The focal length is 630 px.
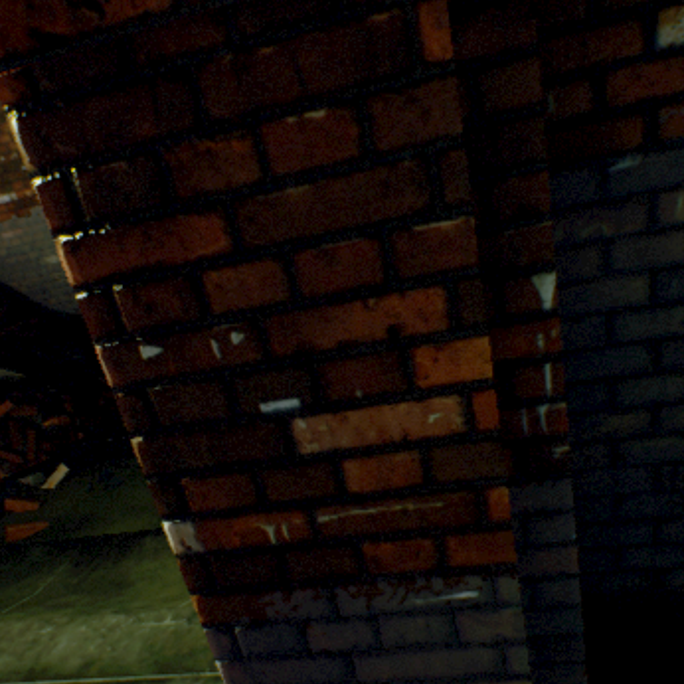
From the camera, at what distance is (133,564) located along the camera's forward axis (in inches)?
157

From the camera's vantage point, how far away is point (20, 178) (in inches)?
266

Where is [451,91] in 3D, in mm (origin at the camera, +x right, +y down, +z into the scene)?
(145, -334, 904)

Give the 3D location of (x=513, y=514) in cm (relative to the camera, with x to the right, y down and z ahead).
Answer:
(39, 40, 146)

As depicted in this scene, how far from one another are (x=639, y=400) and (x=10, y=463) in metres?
5.90

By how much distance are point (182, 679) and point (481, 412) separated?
2.22m

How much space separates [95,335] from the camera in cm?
107

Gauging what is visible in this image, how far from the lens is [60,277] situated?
715 centimetres

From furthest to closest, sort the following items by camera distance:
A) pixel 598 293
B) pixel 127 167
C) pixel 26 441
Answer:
pixel 26 441
pixel 598 293
pixel 127 167

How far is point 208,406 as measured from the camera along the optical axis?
110 cm

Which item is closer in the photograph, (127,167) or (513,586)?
(127,167)

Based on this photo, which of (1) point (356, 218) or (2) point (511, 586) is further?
(2) point (511, 586)

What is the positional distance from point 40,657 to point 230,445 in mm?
2525

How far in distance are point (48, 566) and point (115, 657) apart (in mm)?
1726

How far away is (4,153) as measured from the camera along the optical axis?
21.8 ft

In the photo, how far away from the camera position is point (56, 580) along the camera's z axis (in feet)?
12.9

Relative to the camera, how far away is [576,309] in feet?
5.43

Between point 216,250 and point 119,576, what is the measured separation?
3508 millimetres

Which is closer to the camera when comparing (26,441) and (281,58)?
(281,58)

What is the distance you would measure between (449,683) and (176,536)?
64 cm

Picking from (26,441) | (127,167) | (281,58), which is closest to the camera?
(281,58)

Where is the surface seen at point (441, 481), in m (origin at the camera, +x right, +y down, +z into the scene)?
(0.17, 0.25, 1.11)

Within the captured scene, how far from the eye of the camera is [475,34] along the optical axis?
114cm
